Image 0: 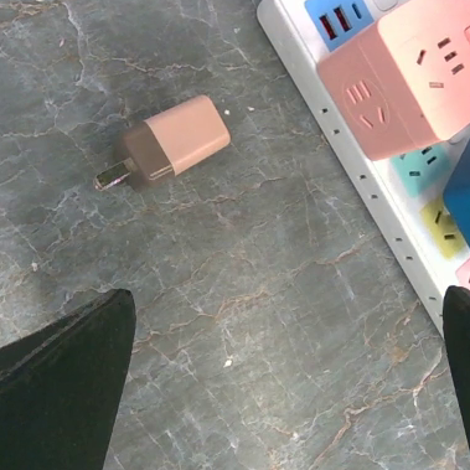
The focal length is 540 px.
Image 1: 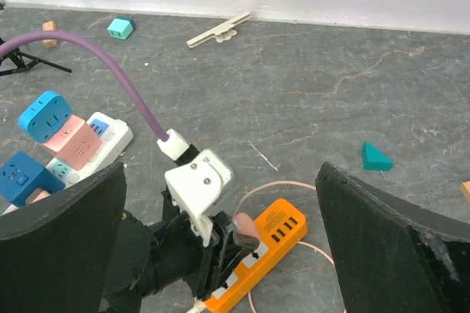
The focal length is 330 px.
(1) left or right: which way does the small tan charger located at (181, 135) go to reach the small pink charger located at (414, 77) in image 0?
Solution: Right
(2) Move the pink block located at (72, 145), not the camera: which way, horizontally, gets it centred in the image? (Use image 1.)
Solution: Right
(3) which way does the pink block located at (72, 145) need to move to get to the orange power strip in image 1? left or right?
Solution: Right
